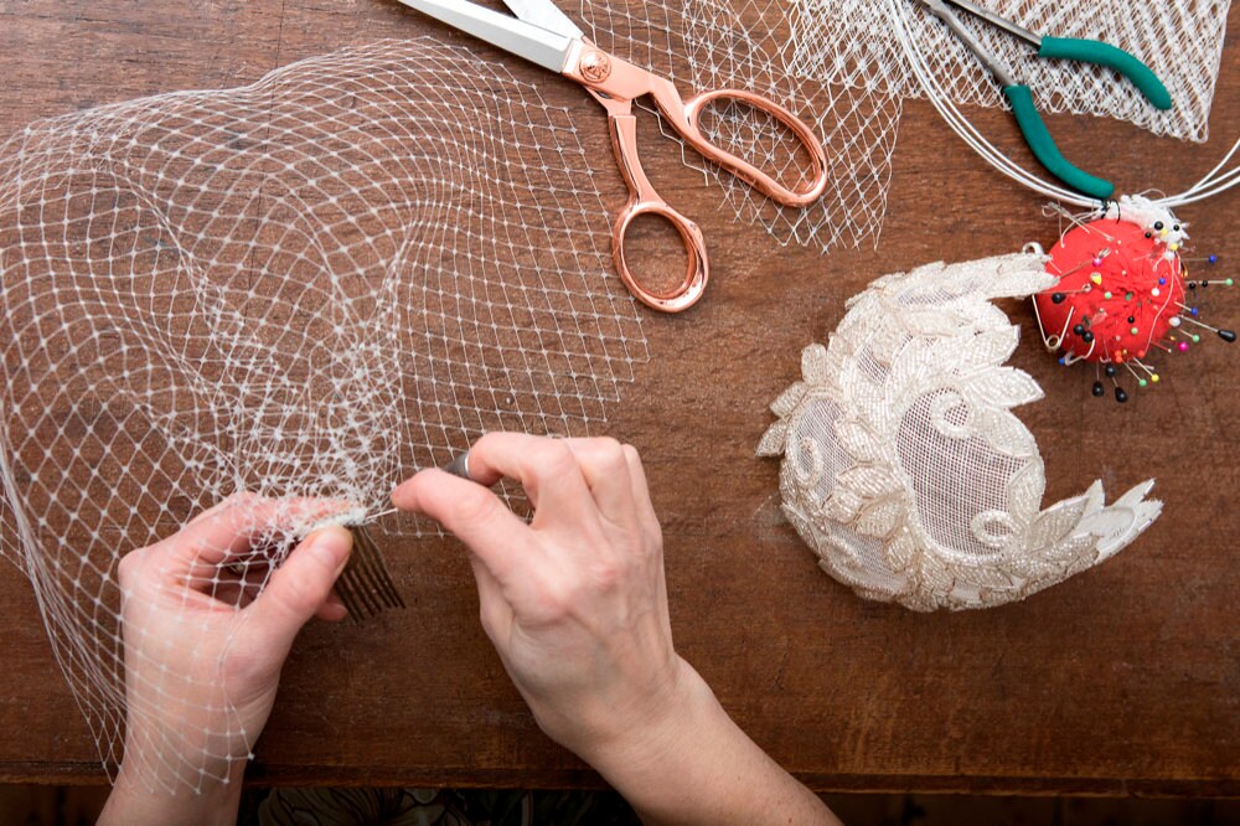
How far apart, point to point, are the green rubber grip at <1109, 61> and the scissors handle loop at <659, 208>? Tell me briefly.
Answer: Just about 22.7 cm.
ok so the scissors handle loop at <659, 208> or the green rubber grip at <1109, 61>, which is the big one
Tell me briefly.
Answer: Larger one: the scissors handle loop.
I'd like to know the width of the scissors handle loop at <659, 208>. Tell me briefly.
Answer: It's about 3.4 cm across.
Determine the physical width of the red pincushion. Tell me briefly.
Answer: Roughly 6.5 cm.
